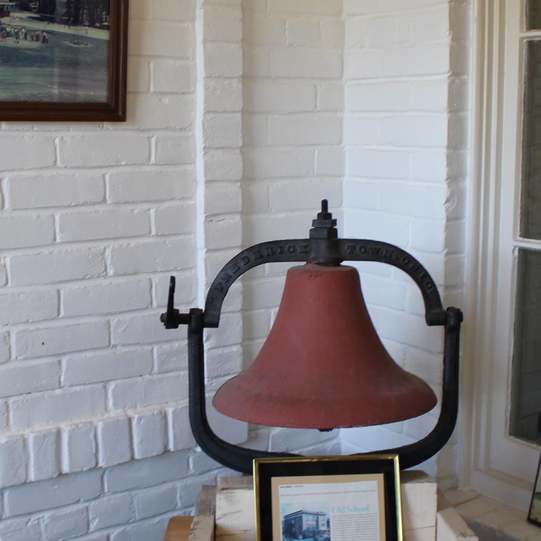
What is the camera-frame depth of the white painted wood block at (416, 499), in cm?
171.7
